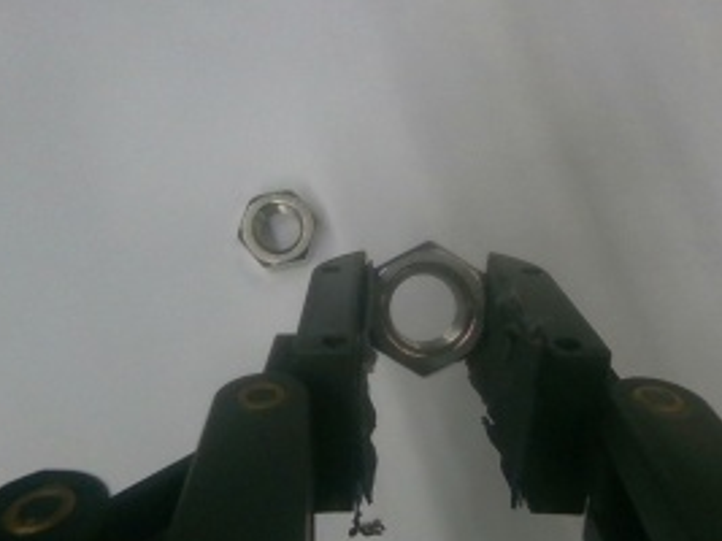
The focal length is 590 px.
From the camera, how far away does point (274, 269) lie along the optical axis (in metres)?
0.179

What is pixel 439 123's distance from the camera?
184mm

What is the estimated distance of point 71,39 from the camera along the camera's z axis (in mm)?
186

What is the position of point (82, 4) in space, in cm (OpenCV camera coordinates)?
(-8.9, -8.5, 18.7)

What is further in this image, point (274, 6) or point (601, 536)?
point (274, 6)

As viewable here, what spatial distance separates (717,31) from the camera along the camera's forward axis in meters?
0.188

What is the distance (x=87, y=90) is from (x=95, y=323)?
0.073 meters

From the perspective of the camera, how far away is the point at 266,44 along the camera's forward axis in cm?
18.6

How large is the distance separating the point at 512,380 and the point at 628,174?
0.415ft

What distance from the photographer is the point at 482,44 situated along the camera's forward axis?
187 millimetres

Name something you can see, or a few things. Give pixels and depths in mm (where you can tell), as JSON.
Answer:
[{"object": "white tabletop", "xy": [552, 98], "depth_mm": 185}, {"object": "larger nut", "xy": [423, 307]}, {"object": "smaller nut", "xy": [279, 228], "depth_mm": 180}]

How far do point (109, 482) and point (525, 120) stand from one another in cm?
16.7

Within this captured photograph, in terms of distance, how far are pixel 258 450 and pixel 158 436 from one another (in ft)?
0.409

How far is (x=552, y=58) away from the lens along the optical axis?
18.6 centimetres

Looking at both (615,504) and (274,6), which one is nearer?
(615,504)

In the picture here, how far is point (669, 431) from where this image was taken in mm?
65

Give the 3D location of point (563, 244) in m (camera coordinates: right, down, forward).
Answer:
(0.063, -0.008, 0.180)
